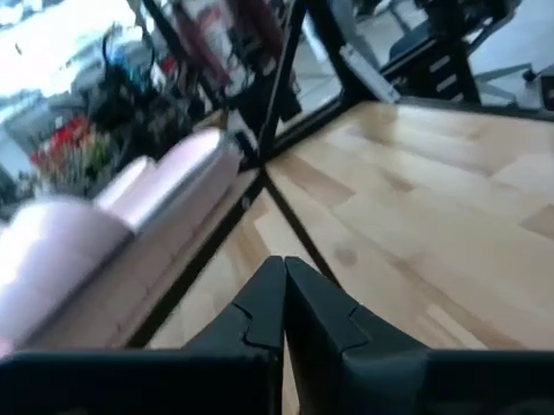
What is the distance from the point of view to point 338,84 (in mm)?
842

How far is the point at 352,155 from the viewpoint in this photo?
0.576 meters

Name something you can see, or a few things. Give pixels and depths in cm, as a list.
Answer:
- pink slides (103, 231): 18.0 cm

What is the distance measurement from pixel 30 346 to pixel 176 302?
6.9cm

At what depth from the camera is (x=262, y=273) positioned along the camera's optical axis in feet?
0.298

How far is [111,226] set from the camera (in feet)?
0.602

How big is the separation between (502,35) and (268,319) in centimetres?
352.8

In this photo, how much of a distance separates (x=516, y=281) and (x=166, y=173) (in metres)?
0.258

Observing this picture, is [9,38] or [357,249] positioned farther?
[9,38]

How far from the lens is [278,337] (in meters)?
0.061

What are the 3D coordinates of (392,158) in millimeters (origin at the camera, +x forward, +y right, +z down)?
(504, 153, -65)

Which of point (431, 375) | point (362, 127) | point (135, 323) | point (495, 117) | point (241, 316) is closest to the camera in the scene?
point (431, 375)

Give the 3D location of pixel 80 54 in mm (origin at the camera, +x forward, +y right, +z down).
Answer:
(4119, -2244, -1744)

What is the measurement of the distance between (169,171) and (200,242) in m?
0.077

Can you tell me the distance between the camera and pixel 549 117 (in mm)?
389

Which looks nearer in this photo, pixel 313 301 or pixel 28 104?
pixel 313 301

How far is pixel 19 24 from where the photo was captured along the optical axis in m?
3.886

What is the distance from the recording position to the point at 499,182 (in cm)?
35.9
